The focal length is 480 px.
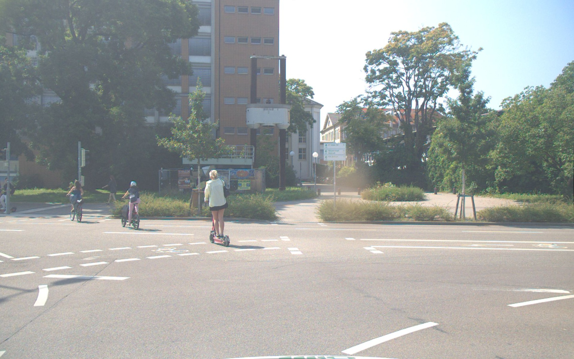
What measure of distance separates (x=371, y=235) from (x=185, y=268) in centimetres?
799

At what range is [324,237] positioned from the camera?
14.7m

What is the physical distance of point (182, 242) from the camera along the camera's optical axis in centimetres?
1312

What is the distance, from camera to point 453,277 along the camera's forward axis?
811 centimetres

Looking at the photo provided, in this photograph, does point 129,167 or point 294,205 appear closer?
point 294,205

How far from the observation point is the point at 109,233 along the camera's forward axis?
15772 mm

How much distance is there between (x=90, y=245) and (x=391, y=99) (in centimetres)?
4589

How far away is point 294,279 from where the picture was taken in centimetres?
798

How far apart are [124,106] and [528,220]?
26179 millimetres

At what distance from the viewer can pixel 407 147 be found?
5305 cm

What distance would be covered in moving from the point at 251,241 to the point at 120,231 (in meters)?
5.47

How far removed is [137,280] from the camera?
310 inches

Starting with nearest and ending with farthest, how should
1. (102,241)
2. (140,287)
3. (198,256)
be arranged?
(140,287) → (198,256) → (102,241)

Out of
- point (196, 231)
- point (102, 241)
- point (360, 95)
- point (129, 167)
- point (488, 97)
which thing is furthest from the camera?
point (360, 95)

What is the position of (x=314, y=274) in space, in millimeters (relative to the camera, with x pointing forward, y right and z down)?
(8430, 399, 1621)

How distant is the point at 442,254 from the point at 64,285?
7845 mm

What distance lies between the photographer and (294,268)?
907 centimetres

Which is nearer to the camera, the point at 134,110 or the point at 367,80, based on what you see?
the point at 134,110

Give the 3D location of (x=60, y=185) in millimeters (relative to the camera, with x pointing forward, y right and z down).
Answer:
(45141, -21651, 820)

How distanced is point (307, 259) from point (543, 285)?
449cm

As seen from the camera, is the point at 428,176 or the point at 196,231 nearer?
the point at 196,231

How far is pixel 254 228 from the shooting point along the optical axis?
1792cm

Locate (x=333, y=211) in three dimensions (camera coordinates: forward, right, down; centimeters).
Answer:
(2142, 187, 146)
